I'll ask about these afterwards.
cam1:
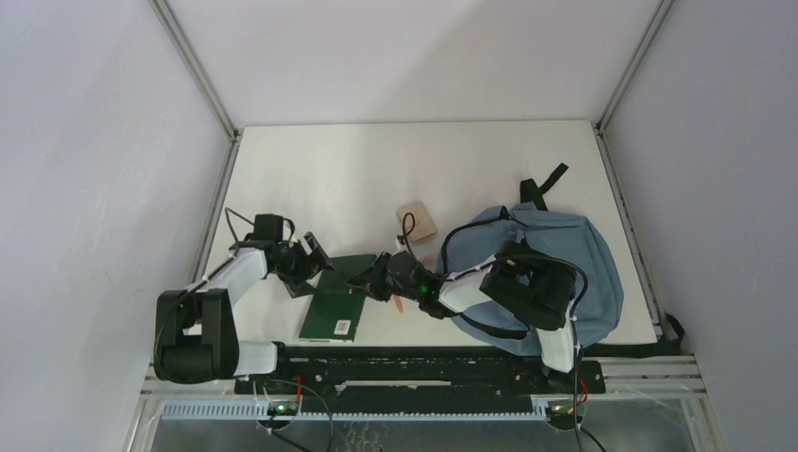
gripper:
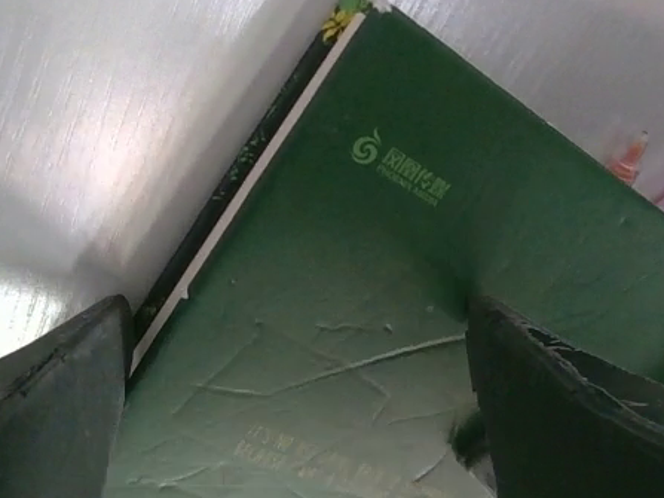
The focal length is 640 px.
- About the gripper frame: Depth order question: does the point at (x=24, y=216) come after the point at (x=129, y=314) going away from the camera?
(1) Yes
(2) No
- 2
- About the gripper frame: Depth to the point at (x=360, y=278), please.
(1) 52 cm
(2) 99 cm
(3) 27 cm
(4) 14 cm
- 4
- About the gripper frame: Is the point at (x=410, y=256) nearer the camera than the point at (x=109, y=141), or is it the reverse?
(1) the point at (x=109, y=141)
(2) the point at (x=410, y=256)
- 1
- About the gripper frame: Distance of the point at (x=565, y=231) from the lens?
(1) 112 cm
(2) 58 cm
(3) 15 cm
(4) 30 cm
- 3
